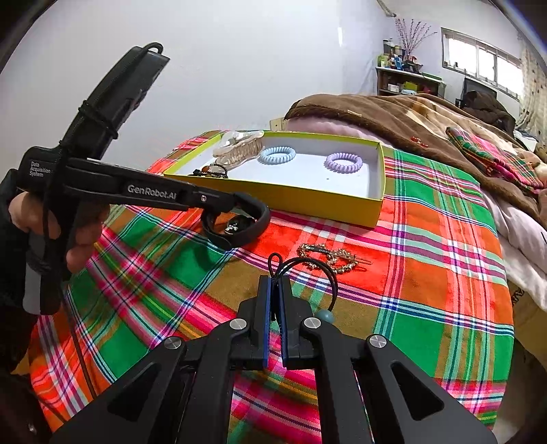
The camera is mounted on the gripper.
What's the distance to the point at (x=356, y=158) from the camera position? Use m.

0.272 m

is the point at (x=250, y=305) closer than 0.14 m to the camera

yes

If I'm looking through this camera, how far away is the point at (x=203, y=64)? Use m.

0.746 m

How far away from the viewer does the point at (x=412, y=115) sit? Use m.

0.503 m

Quick one: the point at (x=291, y=222) nearer the lens than the point at (x=171, y=283)?

no

Determine whether the point at (x=263, y=272) is located at a distance greater than 0.2 m from the camera.

no

